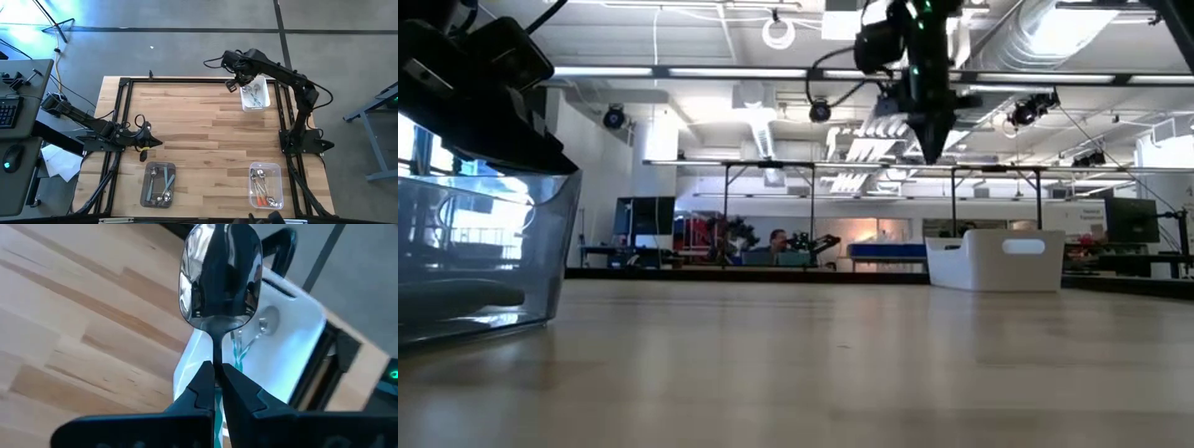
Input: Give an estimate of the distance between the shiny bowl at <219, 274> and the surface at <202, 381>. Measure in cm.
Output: 4.9 centimeters
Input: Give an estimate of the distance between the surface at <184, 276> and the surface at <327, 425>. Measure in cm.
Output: 8.4 centimeters
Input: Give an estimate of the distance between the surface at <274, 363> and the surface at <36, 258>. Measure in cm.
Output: 33.7 centimeters
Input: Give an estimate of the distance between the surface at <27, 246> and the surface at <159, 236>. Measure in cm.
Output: 15.6 centimeters
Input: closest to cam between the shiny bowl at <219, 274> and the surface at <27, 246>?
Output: That's the shiny bowl at <219, 274>.
